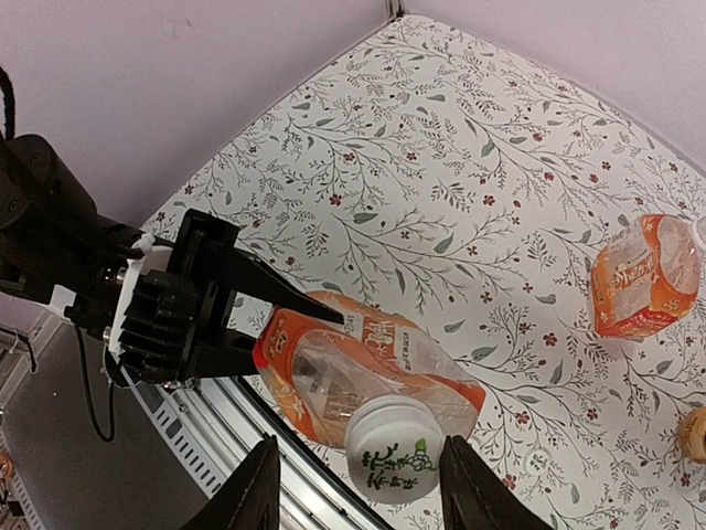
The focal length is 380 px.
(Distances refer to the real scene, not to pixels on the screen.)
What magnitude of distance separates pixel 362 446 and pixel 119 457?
498 millimetres

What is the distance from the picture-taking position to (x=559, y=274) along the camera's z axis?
41.9 cm

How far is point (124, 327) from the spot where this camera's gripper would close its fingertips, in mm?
94

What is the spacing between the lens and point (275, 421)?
0.40 meters

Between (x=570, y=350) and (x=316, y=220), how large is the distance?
0.36 m

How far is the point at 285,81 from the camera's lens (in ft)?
2.17

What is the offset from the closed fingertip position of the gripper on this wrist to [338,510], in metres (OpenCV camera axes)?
(-0.020, 0.220, 0.259)

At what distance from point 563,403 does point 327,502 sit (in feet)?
0.94

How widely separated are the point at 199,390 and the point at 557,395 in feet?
1.41

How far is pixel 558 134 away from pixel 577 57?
6.90 inches

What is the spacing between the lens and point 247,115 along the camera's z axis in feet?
2.12

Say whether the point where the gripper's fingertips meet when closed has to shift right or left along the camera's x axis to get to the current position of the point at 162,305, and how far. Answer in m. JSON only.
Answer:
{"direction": "left", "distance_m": 0.066}

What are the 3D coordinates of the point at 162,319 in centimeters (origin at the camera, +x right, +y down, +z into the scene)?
(-6.6, 1.9, 11.6)

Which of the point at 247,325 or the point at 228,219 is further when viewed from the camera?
the point at 228,219

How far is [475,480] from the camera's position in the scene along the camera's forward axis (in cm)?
6.7

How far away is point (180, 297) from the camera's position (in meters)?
0.12

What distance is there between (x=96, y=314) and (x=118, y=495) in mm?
274

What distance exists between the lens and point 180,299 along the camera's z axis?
0.12 metres

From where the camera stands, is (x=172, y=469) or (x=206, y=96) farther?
(x=206, y=96)

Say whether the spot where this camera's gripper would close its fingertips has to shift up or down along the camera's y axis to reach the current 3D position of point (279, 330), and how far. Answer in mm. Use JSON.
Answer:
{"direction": "up", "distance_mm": 22}

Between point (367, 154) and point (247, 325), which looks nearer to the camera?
point (247, 325)

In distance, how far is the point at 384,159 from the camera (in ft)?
1.72

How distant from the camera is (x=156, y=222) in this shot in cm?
54.6

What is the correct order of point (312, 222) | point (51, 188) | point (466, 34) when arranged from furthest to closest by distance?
1. point (466, 34)
2. point (312, 222)
3. point (51, 188)

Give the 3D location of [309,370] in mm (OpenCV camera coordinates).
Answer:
(-18, 44, 148)

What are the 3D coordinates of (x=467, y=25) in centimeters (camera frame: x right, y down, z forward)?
(22.6, -47.4, 62.9)

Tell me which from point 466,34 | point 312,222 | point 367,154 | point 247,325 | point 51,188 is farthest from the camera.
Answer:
point 466,34
